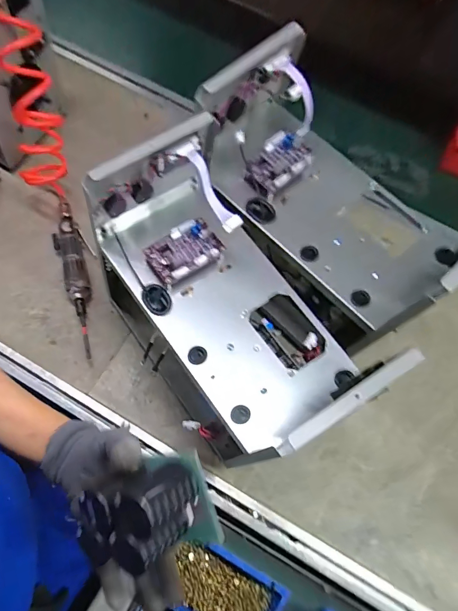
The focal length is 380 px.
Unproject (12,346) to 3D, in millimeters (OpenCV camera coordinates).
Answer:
(-380, 73, 599)

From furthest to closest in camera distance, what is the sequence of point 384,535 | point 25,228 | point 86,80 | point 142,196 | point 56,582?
point 86,80 → point 25,228 → point 384,535 → point 142,196 → point 56,582

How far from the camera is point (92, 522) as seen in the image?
23.6 cm

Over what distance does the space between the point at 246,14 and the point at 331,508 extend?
1.170 meters

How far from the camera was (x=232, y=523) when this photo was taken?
54.0 cm

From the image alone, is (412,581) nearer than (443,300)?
Yes

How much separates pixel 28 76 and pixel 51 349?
0.437 m

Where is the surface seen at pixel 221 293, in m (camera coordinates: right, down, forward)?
(-0.017, -0.007, 0.522)

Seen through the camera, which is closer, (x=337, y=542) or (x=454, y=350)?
(x=337, y=542)

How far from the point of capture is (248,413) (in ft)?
1.485

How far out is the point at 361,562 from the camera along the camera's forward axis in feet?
1.820

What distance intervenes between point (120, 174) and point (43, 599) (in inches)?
19.11

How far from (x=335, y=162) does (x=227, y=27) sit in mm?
718

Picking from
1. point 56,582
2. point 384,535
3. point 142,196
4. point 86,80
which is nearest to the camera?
point 56,582

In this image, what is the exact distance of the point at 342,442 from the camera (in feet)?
2.070

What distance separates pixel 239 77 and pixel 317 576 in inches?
27.04

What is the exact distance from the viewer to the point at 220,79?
0.536 metres

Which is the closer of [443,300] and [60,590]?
[60,590]

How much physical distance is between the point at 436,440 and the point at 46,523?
0.632 metres

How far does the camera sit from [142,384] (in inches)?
24.23

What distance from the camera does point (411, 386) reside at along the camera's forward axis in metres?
0.710

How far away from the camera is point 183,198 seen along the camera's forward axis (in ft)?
1.957

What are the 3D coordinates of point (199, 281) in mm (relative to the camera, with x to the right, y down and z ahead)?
(-47, -23, 525)
